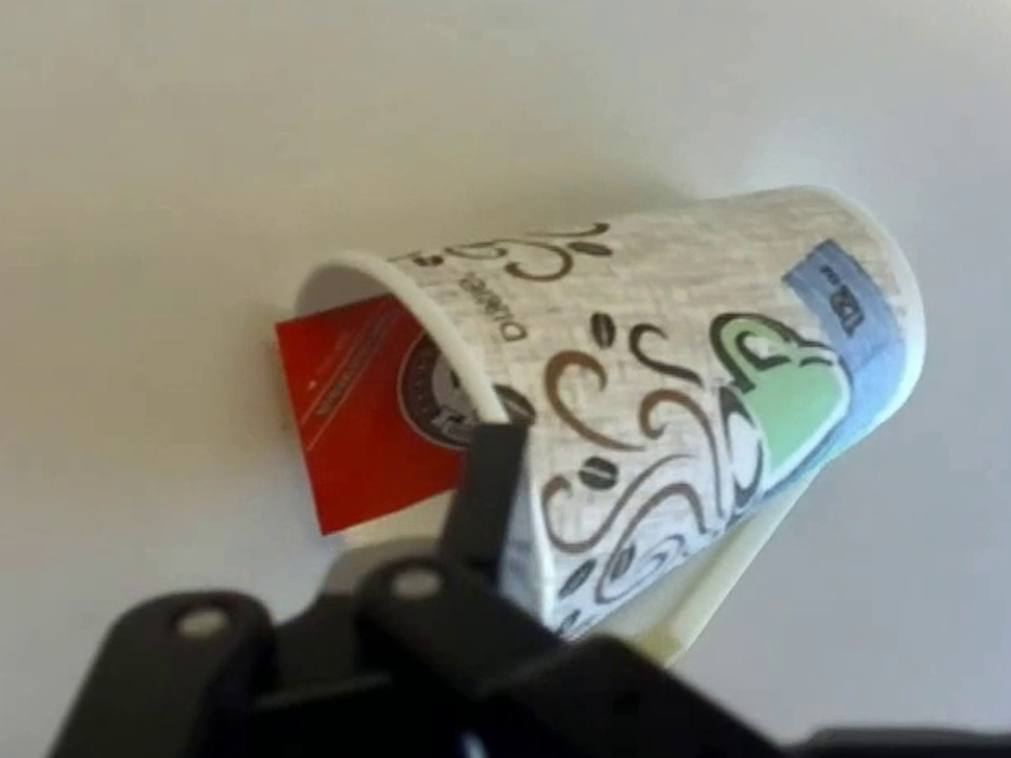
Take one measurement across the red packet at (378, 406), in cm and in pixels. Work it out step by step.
Physical size ≈ 4.7 cm
Edges: (350, 305), (407, 507)
Size in the image = sqrt((407 - 350)^2 + (507 - 305)^2) = 210 px
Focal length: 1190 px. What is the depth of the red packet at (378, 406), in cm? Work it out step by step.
Depth = focal length * physical size / size in the image = 1190 * 4.7 / 210 = 26.6 cm
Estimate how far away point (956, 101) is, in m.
0.325
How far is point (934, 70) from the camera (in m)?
0.318
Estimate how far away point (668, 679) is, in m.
0.094
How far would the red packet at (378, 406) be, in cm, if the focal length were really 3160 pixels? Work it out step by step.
Depth = focal length * physical size / size in the image = 3160 * 4.7 / 210 = 70.7 cm
